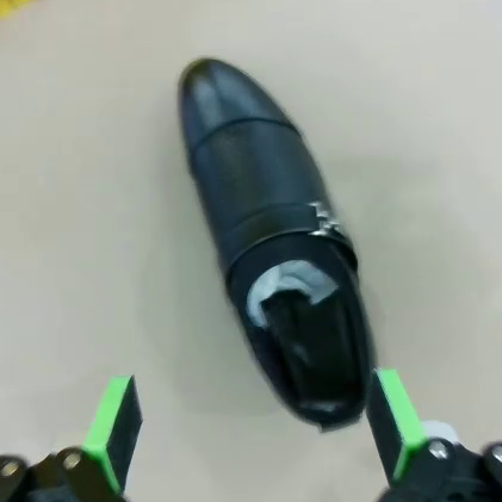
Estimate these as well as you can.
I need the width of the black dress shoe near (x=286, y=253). approx. 7.1 centimeters
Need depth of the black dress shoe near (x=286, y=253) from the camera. approx. 23.3 centimeters
